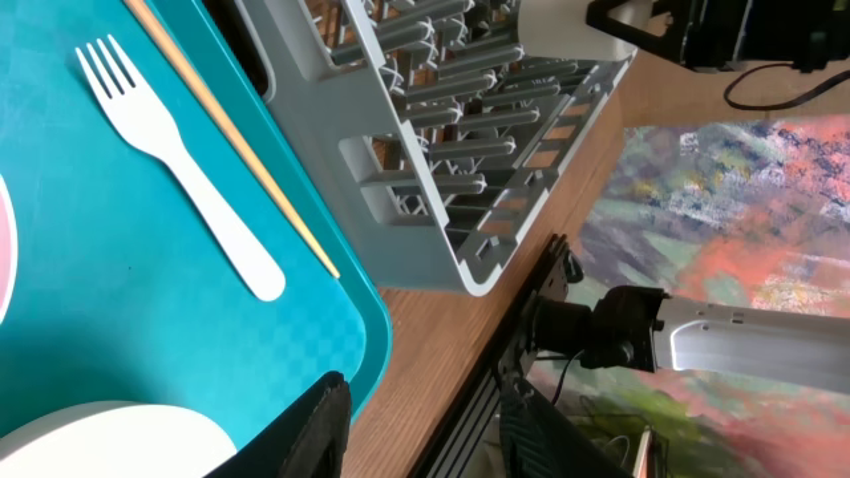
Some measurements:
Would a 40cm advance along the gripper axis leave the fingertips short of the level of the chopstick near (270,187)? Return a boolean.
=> False
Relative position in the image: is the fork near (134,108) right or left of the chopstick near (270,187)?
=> Left
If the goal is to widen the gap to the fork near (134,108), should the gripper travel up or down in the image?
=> Down
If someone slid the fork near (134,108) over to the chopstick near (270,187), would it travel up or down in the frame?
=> Down
